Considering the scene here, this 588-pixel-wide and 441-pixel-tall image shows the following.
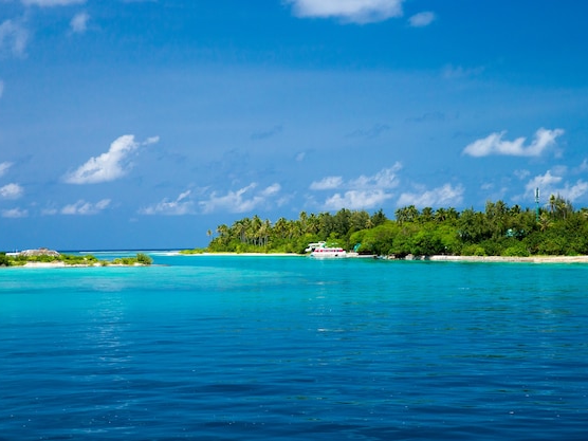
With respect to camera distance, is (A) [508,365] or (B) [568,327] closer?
(A) [508,365]

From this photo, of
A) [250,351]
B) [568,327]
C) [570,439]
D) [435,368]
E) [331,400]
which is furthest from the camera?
[568,327]

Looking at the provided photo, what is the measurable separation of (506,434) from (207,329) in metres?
23.8

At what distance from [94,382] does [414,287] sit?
175ft

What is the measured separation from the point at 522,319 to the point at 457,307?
344 inches

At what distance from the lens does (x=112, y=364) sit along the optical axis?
88.4ft

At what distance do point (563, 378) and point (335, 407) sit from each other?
8.62m

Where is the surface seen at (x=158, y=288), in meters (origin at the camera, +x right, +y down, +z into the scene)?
(-15.08, 7.52, 76.64)

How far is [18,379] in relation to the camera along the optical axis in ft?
79.1

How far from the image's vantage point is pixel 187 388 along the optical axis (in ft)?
71.3

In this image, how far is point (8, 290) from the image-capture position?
7567 cm

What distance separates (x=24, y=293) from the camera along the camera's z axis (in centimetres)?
7038

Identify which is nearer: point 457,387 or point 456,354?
point 457,387

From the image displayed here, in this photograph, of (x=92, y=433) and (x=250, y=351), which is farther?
(x=250, y=351)

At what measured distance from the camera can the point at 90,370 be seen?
84.5 feet

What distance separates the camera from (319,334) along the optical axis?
34958 millimetres

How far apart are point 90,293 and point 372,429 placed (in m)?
58.1

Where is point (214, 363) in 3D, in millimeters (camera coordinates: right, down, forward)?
(-3072, 5497, 26560)

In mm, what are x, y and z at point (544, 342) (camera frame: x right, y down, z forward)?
(11328, 5511, 31115)

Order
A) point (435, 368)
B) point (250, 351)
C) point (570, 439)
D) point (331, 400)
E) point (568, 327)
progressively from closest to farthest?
point (570, 439), point (331, 400), point (435, 368), point (250, 351), point (568, 327)

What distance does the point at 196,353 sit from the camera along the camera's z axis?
2894 cm

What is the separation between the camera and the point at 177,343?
106ft

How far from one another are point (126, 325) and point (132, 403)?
2187cm
